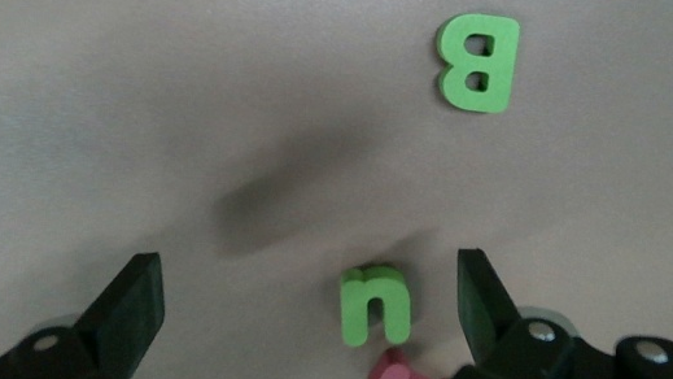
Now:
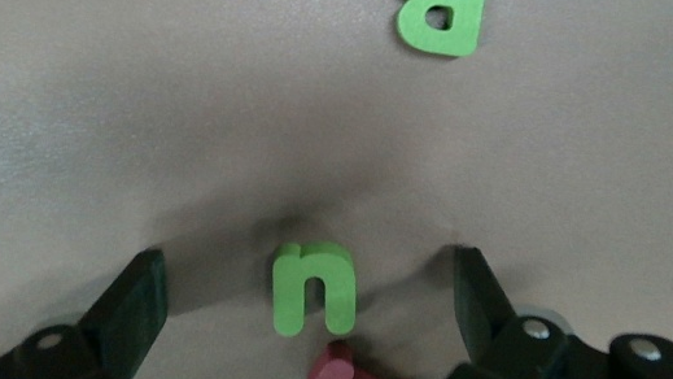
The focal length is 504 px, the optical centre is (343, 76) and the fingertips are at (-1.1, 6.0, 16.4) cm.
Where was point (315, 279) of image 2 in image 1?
[377, 300]
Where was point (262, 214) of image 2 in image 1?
[328, 245]
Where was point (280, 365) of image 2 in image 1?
[347, 369]
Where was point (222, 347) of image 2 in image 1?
[298, 356]
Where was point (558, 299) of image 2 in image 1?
[571, 306]
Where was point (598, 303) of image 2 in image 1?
[610, 310]
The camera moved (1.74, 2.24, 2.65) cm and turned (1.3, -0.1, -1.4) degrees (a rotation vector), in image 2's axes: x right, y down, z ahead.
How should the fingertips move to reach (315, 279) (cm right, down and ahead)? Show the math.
In image 1: (377, 300)
Lens distortion: small
With the camera's turn undone = (377, 300) rotated by (-1.3, 0.1, 1.4) degrees = (373, 315)
Parallax in x = 373 - 315 = 58 px
Pixels from centre = 373 - 343 = 30 px
Depth = (focal length * move right - pixels from centre * move ahead) / parallax = (504 * 1.74 - 30 * 2.65) / 58 = (876.96 - 79.5) / 58 = 797.46 / 58 = 13.7 cm
Right of the camera = (x - centre x) * depth / focal length = (315 - 343) * 13.7 / 504 = -0.8 cm
Down from the camera = (y - centre y) * depth / focal length = (279 - 76) * 13.7 / 504 = 5.5 cm
Offset = (right, down, depth) - fingertips = (-0.8, 5.5, 13.7) - (-1.1, 6.0, 16.4) = (0.3, -0.5, -2.7) cm
Would the fingertips close on that exact spot? maybe
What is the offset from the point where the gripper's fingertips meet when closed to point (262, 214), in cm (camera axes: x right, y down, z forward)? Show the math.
In image 1: (328, 245)
Lens distortion: small
With the camera's turn undone = (328, 245) rotated by (-1.3, 0.1, 1.4) degrees = (324, 257)
Parallax in x = 324 - 262 = 62 px
Pixels from centre = 324 - 343 = -19 px
Depth = (focal length * move right - pixels from centre * move ahead) / parallax = (504 * 1.74 - (-19) * 2.65) / 62 = (876.96 - (-50.35)) / 62 = 927.31 / 62 = 15.0 cm
Right of the camera = (x - centre x) * depth / focal length = (262 - 343) * 15.0 / 504 = -2.4 cm
Down from the camera = (y - centre y) * depth / focal length = (214 - 76) * 15.0 / 504 = 4.1 cm
Offset = (right, down, depth) - fingertips = (-2.4, 4.1, 15.0) - (-1.1, 6.0, 16.4) = (-1.3, -1.9, -1.4) cm
Would the fingertips close on that exact spot? no
